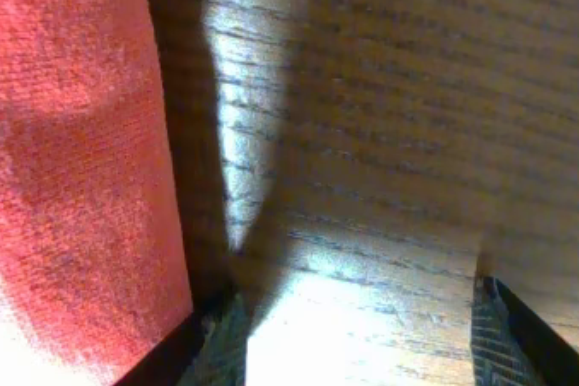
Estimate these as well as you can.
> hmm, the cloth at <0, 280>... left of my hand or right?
Left.
